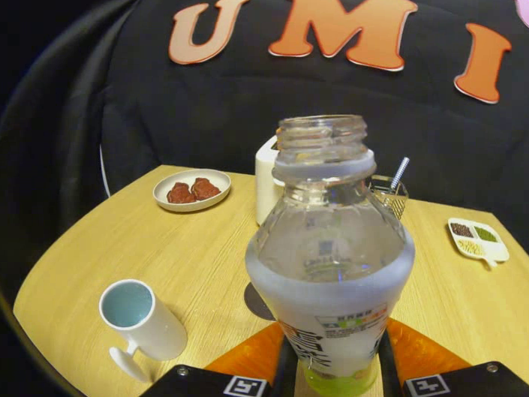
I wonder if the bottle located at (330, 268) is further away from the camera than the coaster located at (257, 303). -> No
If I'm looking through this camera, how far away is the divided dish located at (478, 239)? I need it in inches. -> 14.7 in
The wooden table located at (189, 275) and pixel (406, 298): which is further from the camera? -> The wooden table located at (189, 275)
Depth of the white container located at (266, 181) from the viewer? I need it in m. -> 0.420 m
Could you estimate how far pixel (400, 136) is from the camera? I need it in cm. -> 54.6 cm
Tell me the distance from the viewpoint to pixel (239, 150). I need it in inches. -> 29.7 in
